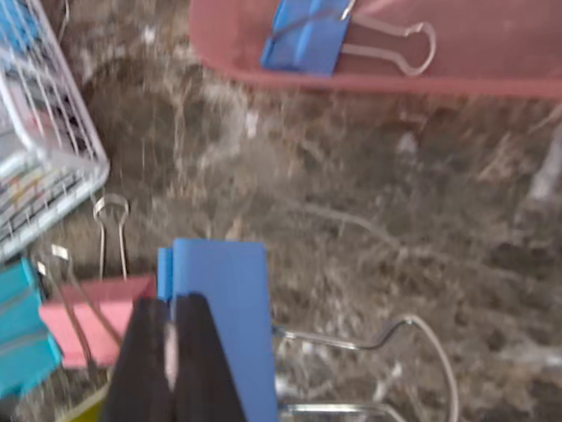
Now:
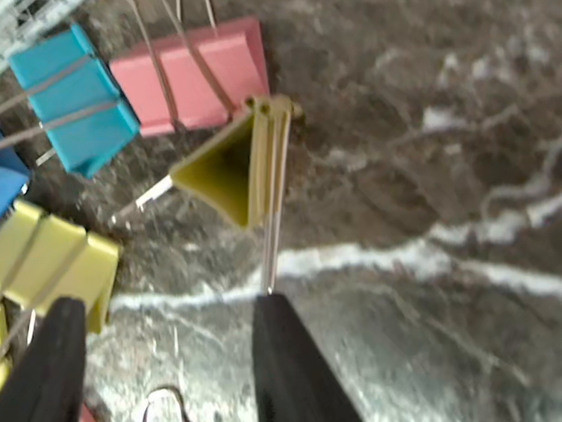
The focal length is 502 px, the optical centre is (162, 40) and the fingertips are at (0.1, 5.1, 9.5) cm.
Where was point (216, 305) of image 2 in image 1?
out of view
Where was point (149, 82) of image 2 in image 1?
[66, 327]
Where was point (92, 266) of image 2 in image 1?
out of view
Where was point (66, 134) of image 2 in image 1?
[2, 362]
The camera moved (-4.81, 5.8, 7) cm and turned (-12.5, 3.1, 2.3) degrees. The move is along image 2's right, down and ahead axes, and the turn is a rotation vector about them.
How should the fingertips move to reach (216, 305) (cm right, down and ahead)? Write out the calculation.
Match in image 1: out of view, so can't triangulate
Depth ≈ 18.1 cm
Right of the camera ≈ 2.0 cm
Down from the camera ≈ 8.9 cm
Offset = (right, down, depth) - fingertips = (2.0, 8.9, 18.1) - (0.1, 5.1, 9.5) = (1.9, 3.8, 8.6) cm
Would the fingertips close on that exact spot? no
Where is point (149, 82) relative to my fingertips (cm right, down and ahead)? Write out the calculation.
Match in image 1: (66, 327)
Lens distortion: small, but non-square pixels can throw off triangulation
Depth ≈ 18.0 cm
Right of the camera = (x - centre x) * depth / focal length = (149 - 162) * 18.0 / 502 = -0.5 cm
Down from the camera = (y - centre y) * depth / focal length = (82 - 40) * 18.0 / 502 = 1.5 cm
Offset = (right, down, depth) - fingertips = (-0.5, 1.5, 18.0) - (0.1, 5.1, 9.5) = (-0.6, -3.6, 8.5) cm
Would the fingertips close on that exact spot? no
